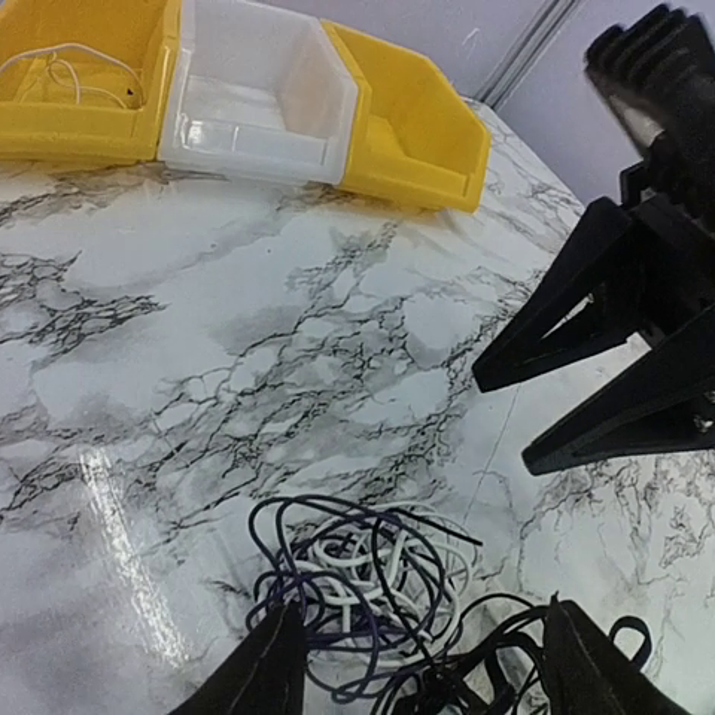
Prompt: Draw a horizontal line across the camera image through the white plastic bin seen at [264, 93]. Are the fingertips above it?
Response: No.

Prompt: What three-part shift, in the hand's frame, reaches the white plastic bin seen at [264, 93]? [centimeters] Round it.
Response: Travel 14 cm to the left, 15 cm up and 39 cm forward.

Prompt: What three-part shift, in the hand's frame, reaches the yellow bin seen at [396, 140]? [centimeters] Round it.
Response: Travel 3 cm to the left, 10 cm up and 44 cm forward.

